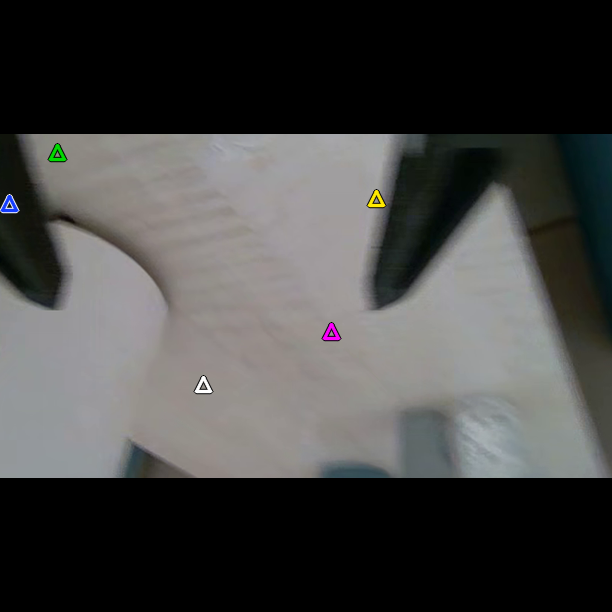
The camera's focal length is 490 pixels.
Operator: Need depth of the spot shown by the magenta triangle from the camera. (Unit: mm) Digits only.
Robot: 559
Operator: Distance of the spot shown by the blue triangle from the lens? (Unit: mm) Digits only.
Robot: 104
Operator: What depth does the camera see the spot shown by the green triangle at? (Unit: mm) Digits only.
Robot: 366
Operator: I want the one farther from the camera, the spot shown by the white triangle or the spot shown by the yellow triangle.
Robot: spot shown by the white triangle
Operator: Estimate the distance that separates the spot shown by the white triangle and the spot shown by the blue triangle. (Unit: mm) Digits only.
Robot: 597
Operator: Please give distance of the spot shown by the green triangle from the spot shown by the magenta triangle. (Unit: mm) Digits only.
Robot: 335
